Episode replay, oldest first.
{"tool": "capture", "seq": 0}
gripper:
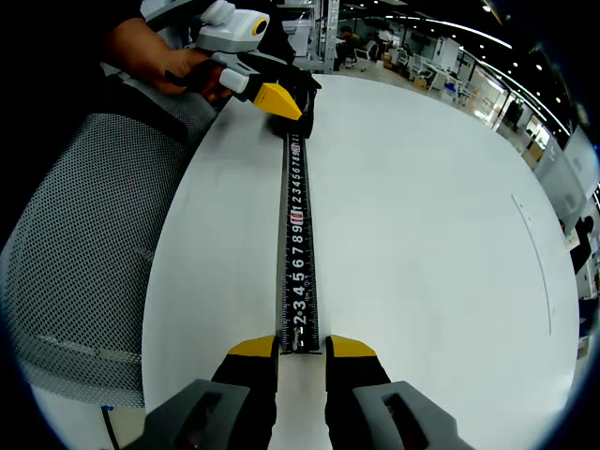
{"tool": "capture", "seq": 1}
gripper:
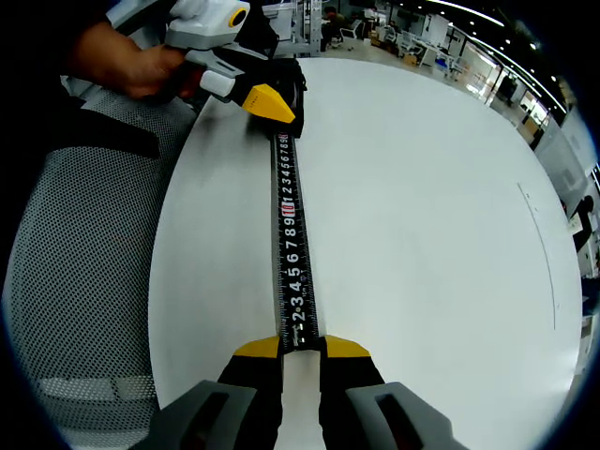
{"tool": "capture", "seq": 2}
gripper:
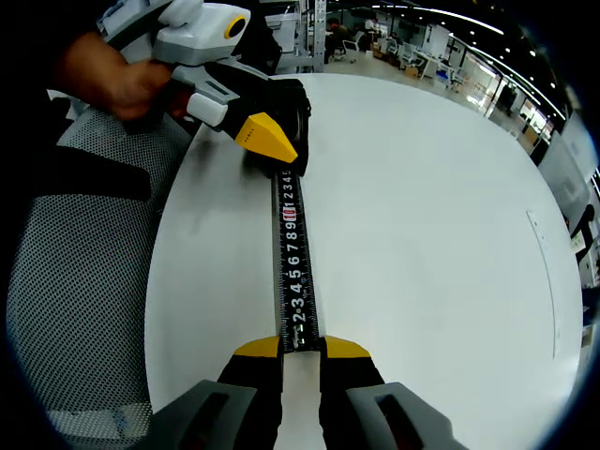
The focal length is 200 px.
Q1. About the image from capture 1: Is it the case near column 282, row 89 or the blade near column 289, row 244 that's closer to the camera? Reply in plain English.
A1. The nearer one is the blade.

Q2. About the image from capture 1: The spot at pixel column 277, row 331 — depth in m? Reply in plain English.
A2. Maybe 0.127 m.

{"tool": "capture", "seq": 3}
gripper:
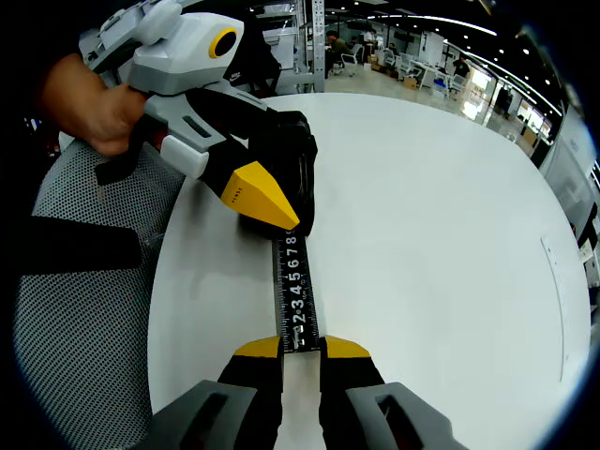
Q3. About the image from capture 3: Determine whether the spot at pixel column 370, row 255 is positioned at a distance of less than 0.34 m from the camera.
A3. Yes

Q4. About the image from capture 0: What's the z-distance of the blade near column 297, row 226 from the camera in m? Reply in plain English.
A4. The blade near column 297, row 226 sits about 0.155 m away.

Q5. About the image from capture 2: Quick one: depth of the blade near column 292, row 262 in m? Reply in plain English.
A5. It's about 0.130 m away.

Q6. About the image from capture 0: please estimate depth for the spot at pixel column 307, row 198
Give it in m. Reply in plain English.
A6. Depth: 0.172 m.

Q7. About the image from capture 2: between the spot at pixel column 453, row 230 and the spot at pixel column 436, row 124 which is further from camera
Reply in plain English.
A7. Probably the spot at pixel column 436, row 124.

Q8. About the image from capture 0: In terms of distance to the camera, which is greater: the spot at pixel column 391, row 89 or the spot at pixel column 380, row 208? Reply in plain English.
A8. the spot at pixel column 391, row 89

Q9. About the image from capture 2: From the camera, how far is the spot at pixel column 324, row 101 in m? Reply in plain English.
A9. Roughly 0.267 m from the viewpoint.

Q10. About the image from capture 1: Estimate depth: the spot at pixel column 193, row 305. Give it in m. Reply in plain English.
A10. The spot at pixel column 193, row 305 sits about 0.134 m away.

